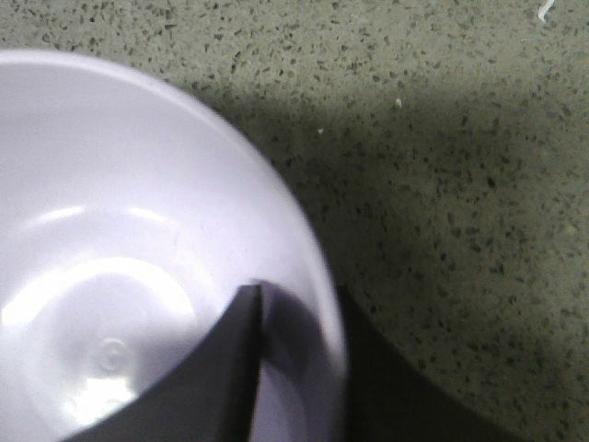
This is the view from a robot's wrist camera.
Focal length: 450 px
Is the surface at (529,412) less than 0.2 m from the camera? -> Yes
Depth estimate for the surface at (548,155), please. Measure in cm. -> 15 cm
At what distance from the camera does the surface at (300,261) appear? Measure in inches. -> 4 in
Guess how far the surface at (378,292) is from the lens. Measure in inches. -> 6 in
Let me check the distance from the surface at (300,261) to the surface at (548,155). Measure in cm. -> 10 cm
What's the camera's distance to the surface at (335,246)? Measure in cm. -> 15 cm
